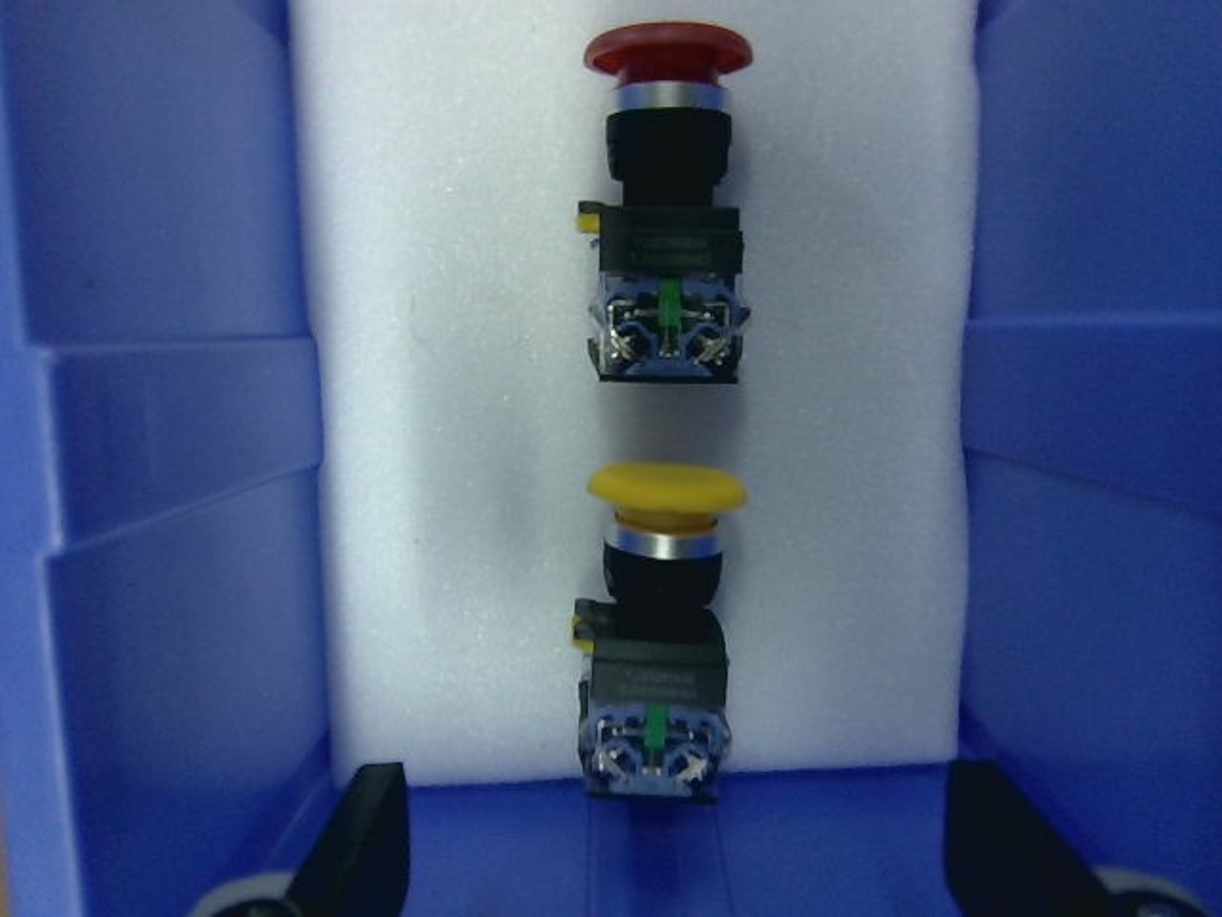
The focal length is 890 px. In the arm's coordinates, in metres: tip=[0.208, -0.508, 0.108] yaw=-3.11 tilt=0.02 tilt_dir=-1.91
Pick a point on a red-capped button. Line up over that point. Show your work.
Red-capped button: pixel (694, 52)
Where the gripper would land: (669, 687)
Error right in the picture: about 0.007 m
Error up in the picture: about 0.142 m
Picture right, in the arm's axes = (cos(yaw), sin(yaw)) = (cos(-3.11), sin(-3.11)) = (-1.000, -0.032)
Picture up, in the arm's axes = (-sin(yaw), cos(yaw)) = (0.032, -1.000)
Move = error right * picture right + error up * picture up = 0.007 * (-1.000, -0.032) + 0.142 * (0.032, -1.000) = (-0.002, -0.142) m
New position = tip + move = (0.208, -0.508) + (-0.002, -0.142) = (0.206, -0.650) m
Distance to move = sqrt((-0.002)^2 + (-0.142)^2) = 0.142 m
Lined up to begin with (within 0.02 m)? 0.142 >= 0.02, so no
